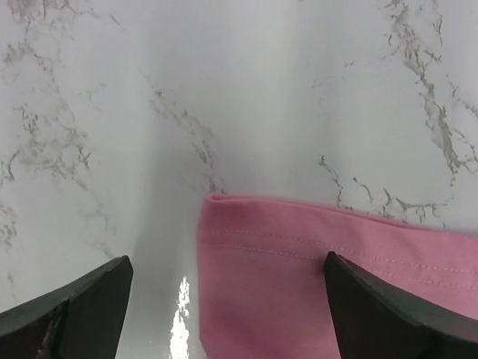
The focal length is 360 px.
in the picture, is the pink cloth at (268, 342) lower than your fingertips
Yes.
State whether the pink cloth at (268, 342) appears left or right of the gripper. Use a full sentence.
To reach the pink cloth, the hand has to go right.
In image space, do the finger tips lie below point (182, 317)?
No.
